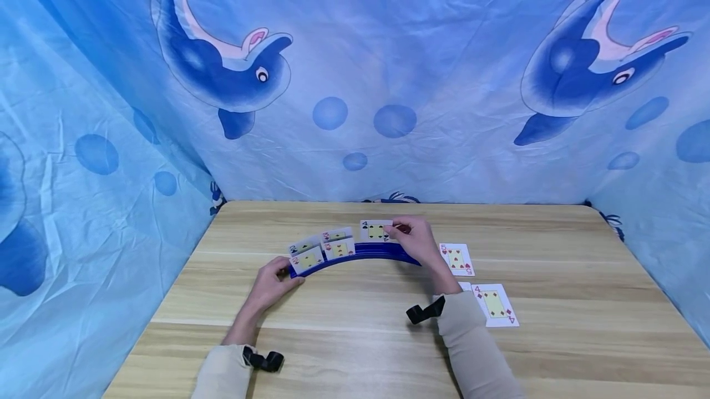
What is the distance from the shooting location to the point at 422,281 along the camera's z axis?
53.5 centimetres

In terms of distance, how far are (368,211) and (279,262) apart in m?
0.286

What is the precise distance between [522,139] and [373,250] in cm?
40.9

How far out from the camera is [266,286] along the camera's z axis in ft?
1.573

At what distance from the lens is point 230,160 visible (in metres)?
0.627

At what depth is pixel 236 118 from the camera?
535mm

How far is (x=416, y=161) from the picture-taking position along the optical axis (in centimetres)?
60.5

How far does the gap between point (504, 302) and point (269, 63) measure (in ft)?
2.168

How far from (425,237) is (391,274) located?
0.154 metres

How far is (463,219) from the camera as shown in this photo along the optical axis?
64.6 centimetres

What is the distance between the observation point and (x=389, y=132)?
1.818 feet

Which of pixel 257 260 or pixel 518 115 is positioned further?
pixel 257 260

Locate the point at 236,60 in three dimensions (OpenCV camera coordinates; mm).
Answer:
(-215, -266, 444)

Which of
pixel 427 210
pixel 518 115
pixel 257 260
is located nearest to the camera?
pixel 518 115

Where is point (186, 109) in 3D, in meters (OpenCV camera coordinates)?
(-0.359, -0.205, 0.531)

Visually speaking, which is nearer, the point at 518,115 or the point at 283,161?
the point at 518,115

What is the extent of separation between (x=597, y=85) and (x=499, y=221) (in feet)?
1.131

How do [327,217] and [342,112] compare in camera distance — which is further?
[327,217]

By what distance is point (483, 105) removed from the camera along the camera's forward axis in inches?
19.38

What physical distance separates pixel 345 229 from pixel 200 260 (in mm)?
351

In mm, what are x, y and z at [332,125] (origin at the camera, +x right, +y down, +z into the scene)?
(-60, -173, 547)

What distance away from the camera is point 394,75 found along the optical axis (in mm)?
449

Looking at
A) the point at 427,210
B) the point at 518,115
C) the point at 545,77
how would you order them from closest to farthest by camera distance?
the point at 545,77, the point at 518,115, the point at 427,210
